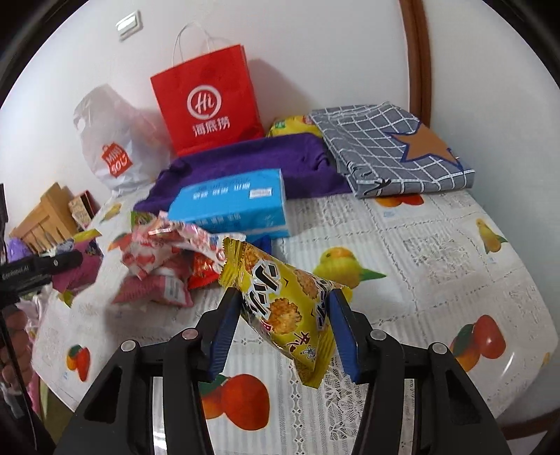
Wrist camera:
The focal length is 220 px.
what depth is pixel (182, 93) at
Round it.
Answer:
About 37 cm.
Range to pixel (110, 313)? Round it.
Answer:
About 21 cm.
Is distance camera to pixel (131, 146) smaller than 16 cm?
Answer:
Nope.
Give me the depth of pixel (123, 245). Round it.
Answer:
About 31 cm.
